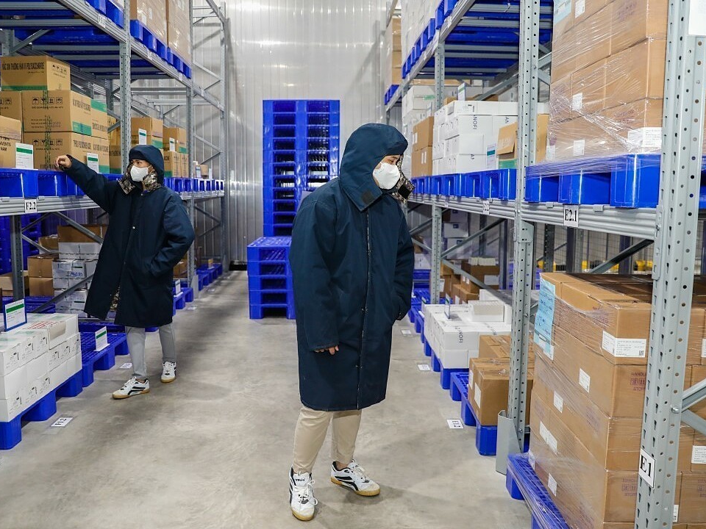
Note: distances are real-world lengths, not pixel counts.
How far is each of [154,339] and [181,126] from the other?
686cm

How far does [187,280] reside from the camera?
9.43 m

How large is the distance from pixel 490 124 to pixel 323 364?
313cm

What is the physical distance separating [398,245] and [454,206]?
2.36 m

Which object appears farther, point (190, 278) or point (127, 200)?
point (190, 278)

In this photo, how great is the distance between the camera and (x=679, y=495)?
2286 millimetres

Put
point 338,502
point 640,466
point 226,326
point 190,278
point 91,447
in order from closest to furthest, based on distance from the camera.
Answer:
point 640,466, point 338,502, point 91,447, point 226,326, point 190,278

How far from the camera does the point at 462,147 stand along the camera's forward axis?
5.29 m

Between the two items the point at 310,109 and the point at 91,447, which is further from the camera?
the point at 310,109

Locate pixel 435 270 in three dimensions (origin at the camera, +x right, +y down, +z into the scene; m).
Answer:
(0.97, 0.06, 7.01)

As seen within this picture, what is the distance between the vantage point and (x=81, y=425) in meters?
4.39

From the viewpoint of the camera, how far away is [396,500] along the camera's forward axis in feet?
11.3

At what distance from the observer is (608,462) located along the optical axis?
2.32m

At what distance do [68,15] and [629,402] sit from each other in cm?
533

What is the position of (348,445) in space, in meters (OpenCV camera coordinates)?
(-0.02, 1.05, 3.45)

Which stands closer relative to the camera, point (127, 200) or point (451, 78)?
point (127, 200)

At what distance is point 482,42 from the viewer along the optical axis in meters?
6.51

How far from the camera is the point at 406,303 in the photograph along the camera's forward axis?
131 inches

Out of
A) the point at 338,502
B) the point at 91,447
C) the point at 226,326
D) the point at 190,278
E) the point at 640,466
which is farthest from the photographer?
the point at 190,278

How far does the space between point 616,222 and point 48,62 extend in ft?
14.8

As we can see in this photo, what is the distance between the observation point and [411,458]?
157 inches

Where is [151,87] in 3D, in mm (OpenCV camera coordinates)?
(-4036, -3548, 11806)

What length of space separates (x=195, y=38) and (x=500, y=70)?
22.7 ft
